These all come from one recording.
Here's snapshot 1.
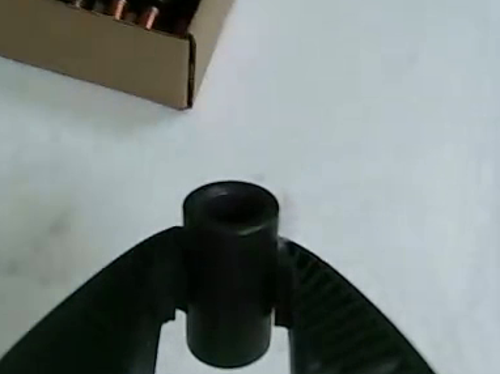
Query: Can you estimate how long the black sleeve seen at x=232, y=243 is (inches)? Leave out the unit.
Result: 1.7
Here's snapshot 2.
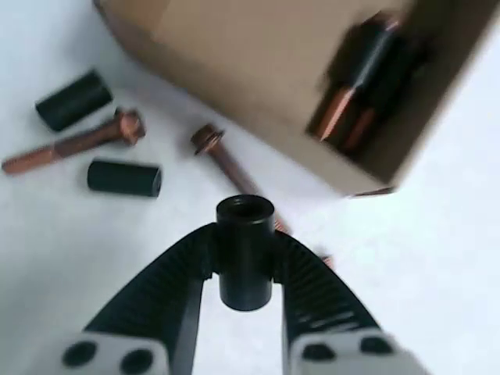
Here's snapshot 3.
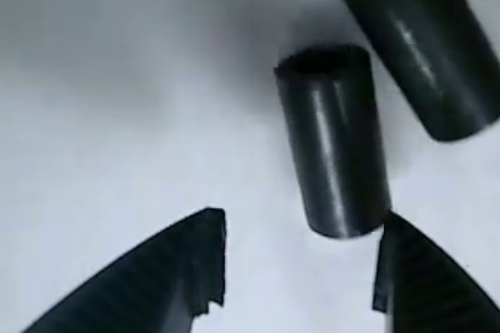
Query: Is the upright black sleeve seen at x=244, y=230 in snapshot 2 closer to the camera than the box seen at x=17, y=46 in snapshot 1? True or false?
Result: true
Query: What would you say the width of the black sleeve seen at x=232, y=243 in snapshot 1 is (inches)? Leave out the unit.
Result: 0.8
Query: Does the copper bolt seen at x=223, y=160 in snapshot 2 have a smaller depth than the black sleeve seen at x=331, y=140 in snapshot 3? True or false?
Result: false
